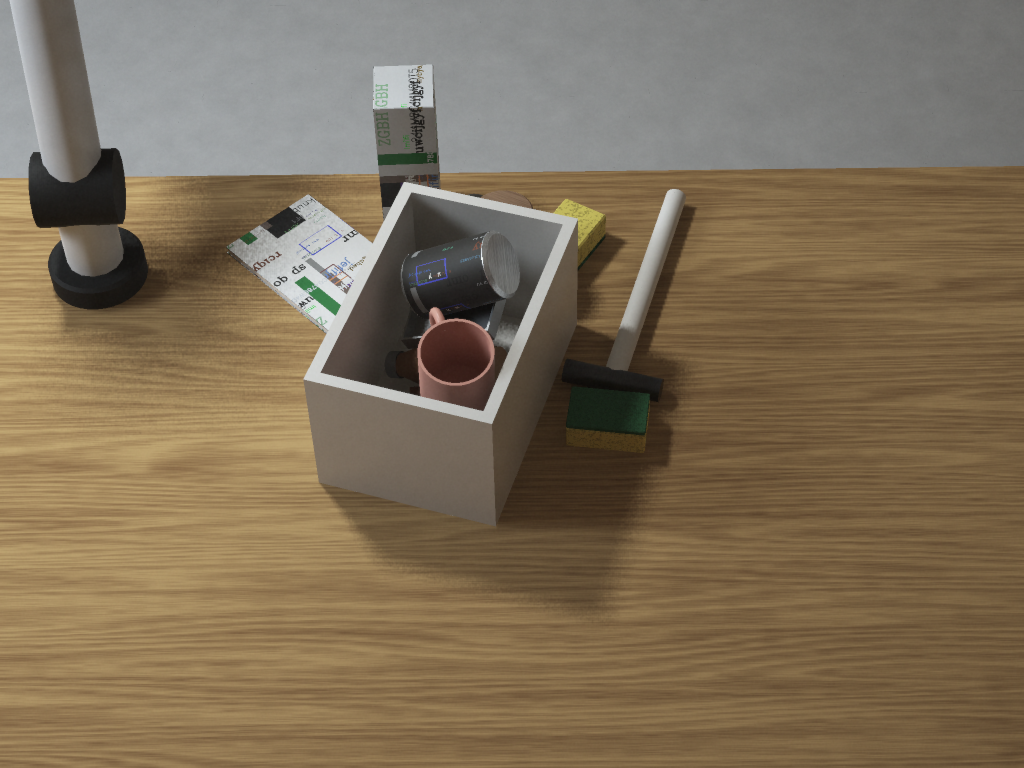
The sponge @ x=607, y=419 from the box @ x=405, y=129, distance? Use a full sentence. The estimated distance from the box @ x=405, y=129 to the sponge @ x=607, y=419 is 0.41 metres.
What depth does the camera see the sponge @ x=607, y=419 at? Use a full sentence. In camera coordinates, the sponge @ x=607, y=419 has a depth of 2.09 metres.
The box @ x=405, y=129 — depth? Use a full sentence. In camera coordinates, the box @ x=405, y=129 has a depth of 2.20 metres.
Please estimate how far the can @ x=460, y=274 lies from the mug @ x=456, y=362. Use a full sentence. The real-world distance between the can @ x=460, y=274 and the mug @ x=456, y=362 is approximately 0.09 metres.
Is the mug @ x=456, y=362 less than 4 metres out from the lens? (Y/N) Y
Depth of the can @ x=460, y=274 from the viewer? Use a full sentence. By my estimate, the can @ x=460, y=274 is 2.04 metres from the camera.
